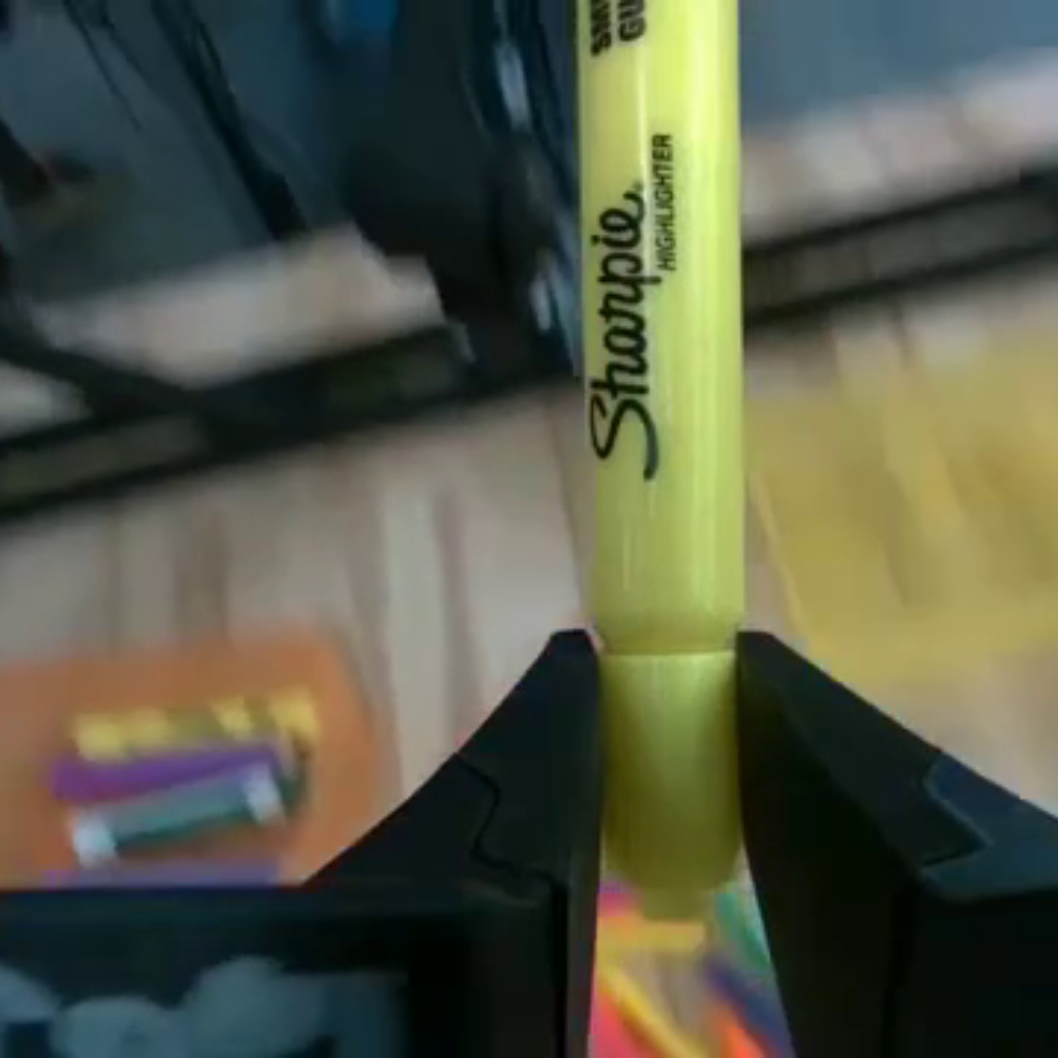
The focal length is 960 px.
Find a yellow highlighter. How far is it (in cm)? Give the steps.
Pixel: (659, 63)
Opposite edges: (592, 458), (742, 457)
Apparent size = sqrt((742 - 592)^2 + (458 - 457)^2) = 150 px
True size: about 1.6 cm
Distance from the camera = focal length * true size / apparent size = 960 * 1.6 / 150 = 10.2 cm
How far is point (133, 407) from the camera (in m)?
0.497
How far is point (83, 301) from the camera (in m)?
2.041
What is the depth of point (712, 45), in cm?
9.7
